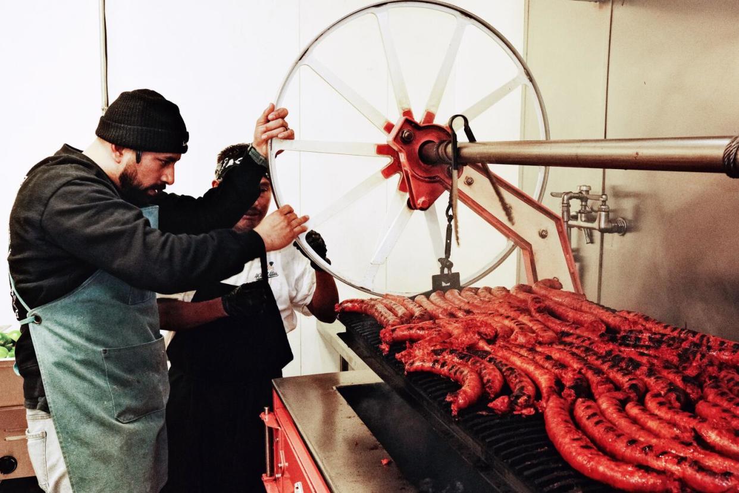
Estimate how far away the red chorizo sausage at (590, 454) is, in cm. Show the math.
Opposite edges: (544, 402), (667, 492)
Physical span ≈ 28.7 cm
Span in the image = √((667 - 544)² + (492 - 402)²) = 152 px
Focal length ≈ 600 px
Depth = focal length · physical span / span in the image = 600 · 28.7 / 152 = 113.3 cm
